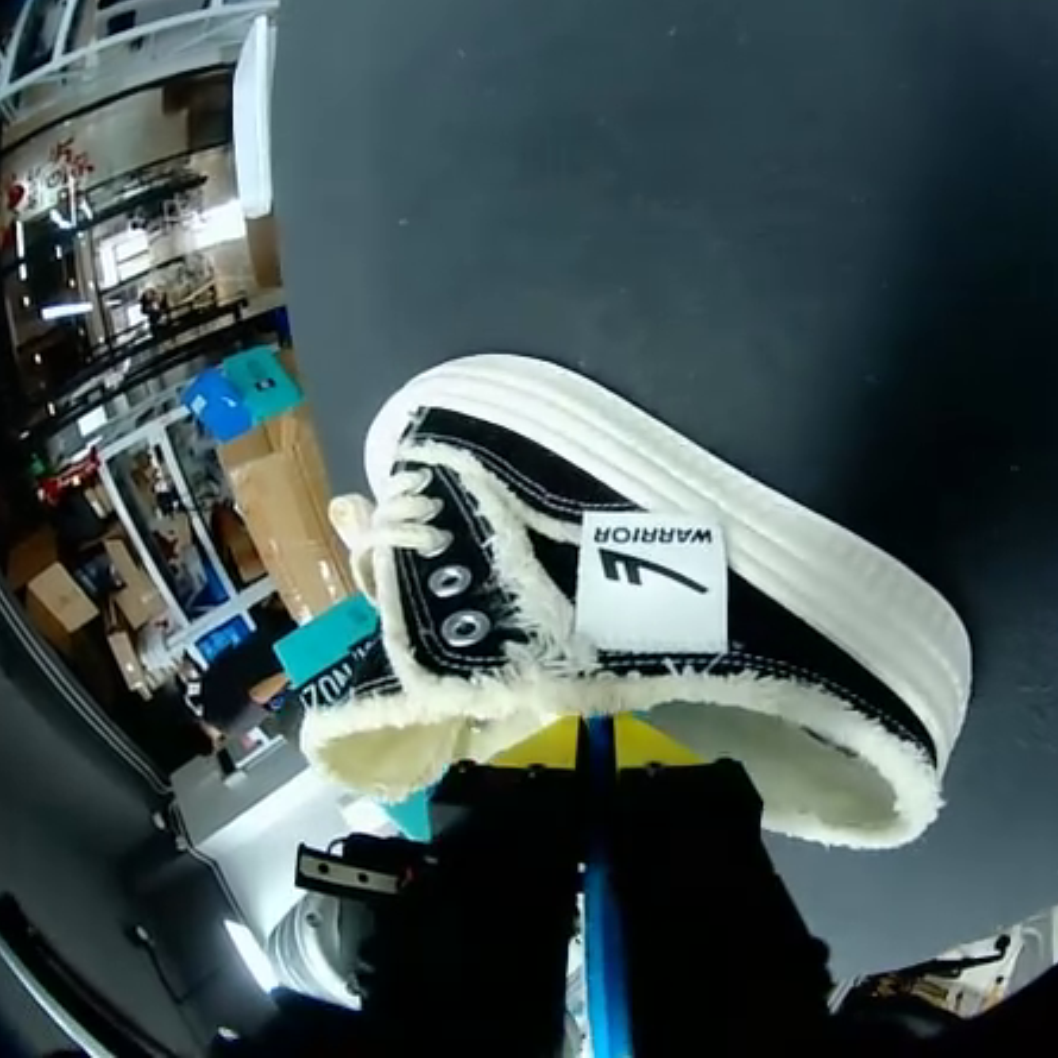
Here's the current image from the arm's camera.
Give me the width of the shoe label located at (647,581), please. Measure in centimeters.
3.4 cm
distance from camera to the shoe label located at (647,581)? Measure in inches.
About 4.5 in from the camera.
